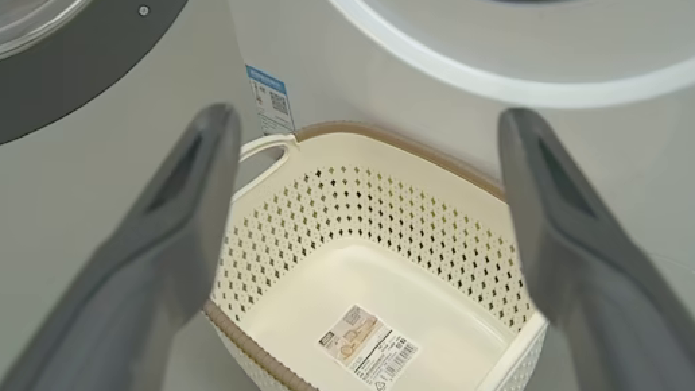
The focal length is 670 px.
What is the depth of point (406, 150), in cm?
59.4
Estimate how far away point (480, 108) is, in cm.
52.3
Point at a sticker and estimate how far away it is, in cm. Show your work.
Position in the image: (364, 344)
Endpoints: (337, 323), (401, 372)
Apparent size = sqrt((401 - 337)^2 + (372 - 323)^2) = 81 px
True size ≈ 7.2 cm
Distance from the camera = focal length * true size / apparent size = 670 * 7.2 / 81 = 59.6 cm
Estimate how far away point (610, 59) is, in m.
0.449
